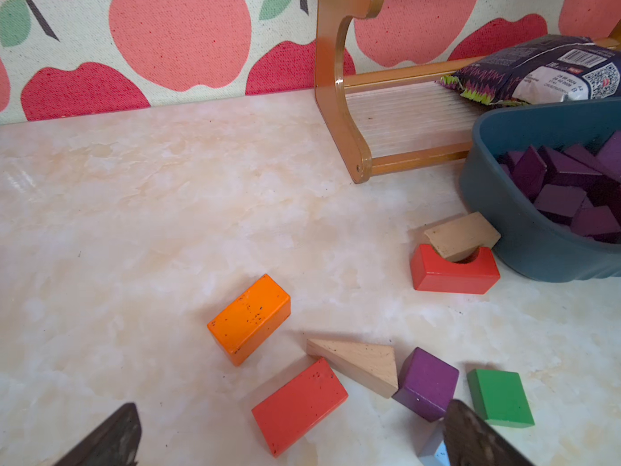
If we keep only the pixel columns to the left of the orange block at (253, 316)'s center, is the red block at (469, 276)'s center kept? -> no
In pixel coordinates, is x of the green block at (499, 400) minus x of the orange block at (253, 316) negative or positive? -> positive
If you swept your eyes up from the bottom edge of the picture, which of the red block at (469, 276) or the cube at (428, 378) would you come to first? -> the cube
